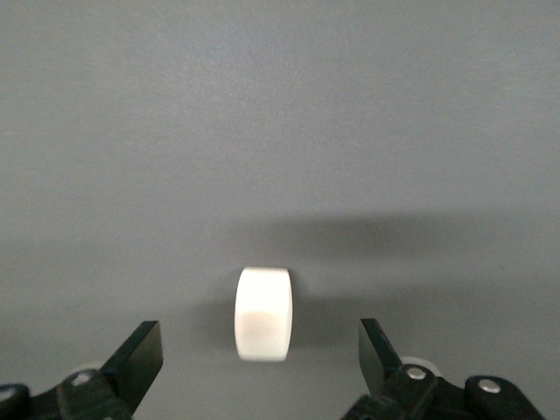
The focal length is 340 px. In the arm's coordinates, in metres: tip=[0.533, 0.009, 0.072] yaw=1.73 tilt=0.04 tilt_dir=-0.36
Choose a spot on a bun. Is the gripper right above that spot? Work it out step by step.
Bun: pixel (262, 302)
Where the gripper would land: (268, 300)
Offset right in the picture ≈ -0.003 m
Offset up in the picture ≈ -0.001 m
Picture right, in the arm's axes = (cos(yaw), sin(yaw)) = (cos(1.73), sin(1.73)) = (-0.159, 0.987)
Picture up, in the arm's axes = (-sin(yaw), cos(yaw)) = (-0.987, -0.159)
Move = offset right × picture right + offset up × picture up = -0.003 × (-0.159, 0.987) + (-0.001) × (-0.987, -0.159) = (0.001, -0.003) m
New position = tip + move = (0.533, 0.009) + (0.001, -0.003) = (0.534, 0.006) m
Distance to move = √(0.001² + (-0.003)²) = 0.003 m
Lined up (within 0.02 m)? 0.003 < 0.02, so yes
